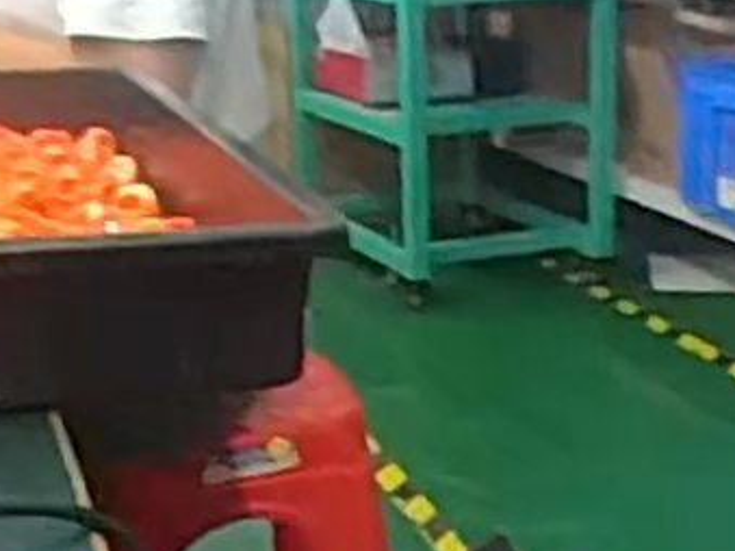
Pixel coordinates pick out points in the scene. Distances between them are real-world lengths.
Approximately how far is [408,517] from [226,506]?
2.926ft

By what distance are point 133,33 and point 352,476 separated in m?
0.54

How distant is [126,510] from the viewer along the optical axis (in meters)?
1.39

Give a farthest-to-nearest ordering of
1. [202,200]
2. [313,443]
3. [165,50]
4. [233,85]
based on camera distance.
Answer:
[313,443]
[233,85]
[165,50]
[202,200]

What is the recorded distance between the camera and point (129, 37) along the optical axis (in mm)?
1157

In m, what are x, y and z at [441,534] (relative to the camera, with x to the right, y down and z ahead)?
(0.106, 0.375, 2.265)

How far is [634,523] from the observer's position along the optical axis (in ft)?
7.92

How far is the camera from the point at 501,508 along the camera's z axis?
2.39 meters

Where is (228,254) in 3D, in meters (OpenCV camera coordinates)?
(-0.056, -0.008, 0.627)

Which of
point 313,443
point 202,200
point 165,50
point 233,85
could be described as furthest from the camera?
point 313,443

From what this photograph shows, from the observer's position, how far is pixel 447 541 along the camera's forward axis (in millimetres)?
2259

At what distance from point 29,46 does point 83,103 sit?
0.493ft

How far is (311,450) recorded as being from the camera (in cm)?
147.3

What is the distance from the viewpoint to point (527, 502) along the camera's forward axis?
2.40m

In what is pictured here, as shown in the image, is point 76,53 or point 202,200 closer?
point 202,200

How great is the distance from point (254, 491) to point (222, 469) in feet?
0.14

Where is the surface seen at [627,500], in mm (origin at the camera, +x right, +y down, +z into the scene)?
(406, 350, 2449)

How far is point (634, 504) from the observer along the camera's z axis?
2.43 m

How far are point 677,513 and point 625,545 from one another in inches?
3.68

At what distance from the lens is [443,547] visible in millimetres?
2248

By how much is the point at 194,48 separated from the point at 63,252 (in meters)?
0.56

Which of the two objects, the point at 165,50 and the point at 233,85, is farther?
the point at 233,85
